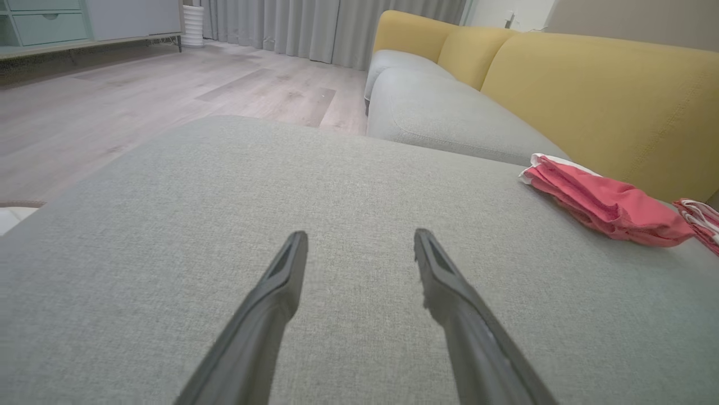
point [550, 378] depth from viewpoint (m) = 0.19
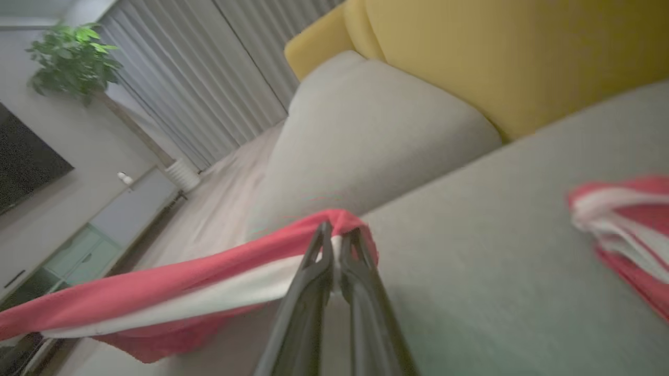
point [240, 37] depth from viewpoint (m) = 3.05
